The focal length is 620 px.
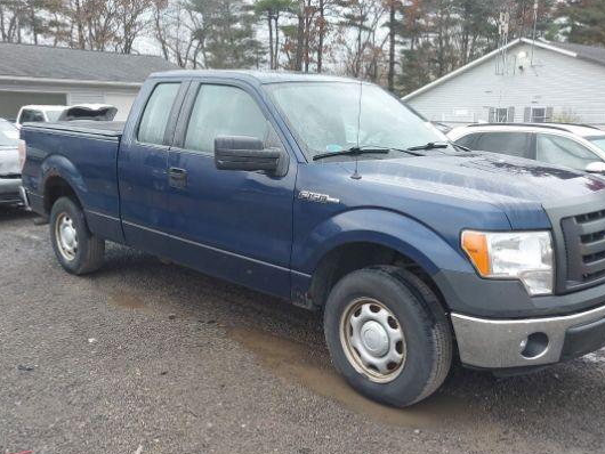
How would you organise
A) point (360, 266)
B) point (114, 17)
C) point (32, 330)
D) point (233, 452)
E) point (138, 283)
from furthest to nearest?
point (114, 17), point (138, 283), point (32, 330), point (360, 266), point (233, 452)

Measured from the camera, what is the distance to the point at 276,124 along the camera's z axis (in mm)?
4019

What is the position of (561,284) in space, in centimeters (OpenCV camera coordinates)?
(132, 29, 313)

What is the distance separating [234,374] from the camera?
399cm

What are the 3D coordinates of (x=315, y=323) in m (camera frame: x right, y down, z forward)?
(0.11, 0.78, 4.98)

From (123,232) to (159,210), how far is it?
2.21 ft

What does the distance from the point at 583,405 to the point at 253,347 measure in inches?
86.1

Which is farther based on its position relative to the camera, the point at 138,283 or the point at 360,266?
the point at 138,283

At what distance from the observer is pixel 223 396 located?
3694mm

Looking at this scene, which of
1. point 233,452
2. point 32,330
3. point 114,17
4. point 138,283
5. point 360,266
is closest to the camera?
point 233,452

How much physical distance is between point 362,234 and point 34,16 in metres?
41.2

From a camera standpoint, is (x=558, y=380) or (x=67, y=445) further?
(x=558, y=380)

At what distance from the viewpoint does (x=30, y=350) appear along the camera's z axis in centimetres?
437

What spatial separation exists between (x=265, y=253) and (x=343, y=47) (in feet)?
130

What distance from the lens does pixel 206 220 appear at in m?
4.44

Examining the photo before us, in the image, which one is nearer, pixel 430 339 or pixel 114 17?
pixel 430 339

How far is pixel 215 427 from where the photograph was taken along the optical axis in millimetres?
3344

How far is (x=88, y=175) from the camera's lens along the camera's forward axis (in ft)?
18.3

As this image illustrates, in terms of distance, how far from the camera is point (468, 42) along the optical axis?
143ft

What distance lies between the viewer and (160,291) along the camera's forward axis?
5.74m

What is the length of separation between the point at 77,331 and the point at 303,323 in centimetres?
175

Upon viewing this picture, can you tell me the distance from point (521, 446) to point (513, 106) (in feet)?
91.3

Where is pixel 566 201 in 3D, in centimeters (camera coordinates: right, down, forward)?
(141, -14, 327)
